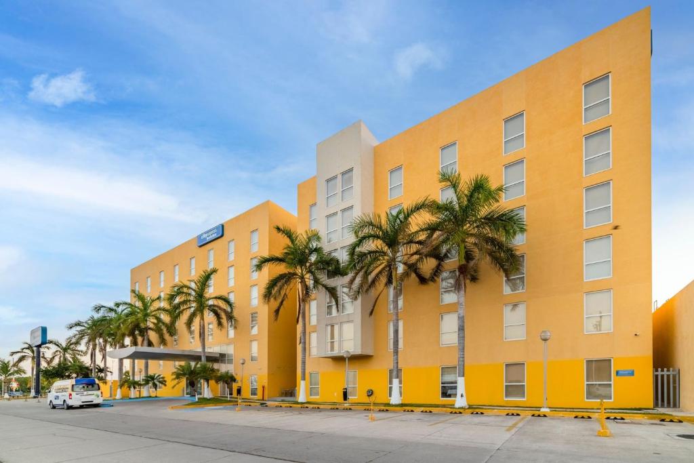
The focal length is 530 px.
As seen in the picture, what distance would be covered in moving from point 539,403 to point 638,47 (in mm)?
16559

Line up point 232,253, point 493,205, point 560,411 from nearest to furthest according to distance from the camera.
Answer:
point 560,411 → point 493,205 → point 232,253

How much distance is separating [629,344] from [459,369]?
7.30m

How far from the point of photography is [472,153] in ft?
97.2

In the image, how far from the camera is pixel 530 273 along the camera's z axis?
26000 mm

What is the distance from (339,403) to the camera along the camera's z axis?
32875 mm

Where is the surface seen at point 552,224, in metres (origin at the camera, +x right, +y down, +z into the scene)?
(9.85, -0.36, 25.48)

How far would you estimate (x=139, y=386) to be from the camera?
1977 inches

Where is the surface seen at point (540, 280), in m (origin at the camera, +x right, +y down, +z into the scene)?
(9.32, 2.35, 25.55)

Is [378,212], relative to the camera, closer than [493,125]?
No

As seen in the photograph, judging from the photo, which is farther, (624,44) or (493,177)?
(493,177)

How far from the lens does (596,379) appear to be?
2297 centimetres

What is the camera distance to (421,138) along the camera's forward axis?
32844mm

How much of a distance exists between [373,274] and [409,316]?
349cm

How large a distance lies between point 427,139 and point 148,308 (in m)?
34.7

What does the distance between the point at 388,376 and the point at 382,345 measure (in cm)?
191

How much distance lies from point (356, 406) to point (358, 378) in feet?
18.3

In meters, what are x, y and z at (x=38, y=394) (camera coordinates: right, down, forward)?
(-39.12, 20.61, 67.25)

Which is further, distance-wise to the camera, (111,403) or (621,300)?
(111,403)

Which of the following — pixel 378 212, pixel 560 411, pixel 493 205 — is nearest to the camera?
pixel 560 411

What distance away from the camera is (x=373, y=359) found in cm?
3362

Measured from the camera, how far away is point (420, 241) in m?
27.7

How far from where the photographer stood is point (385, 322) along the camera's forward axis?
33.2m
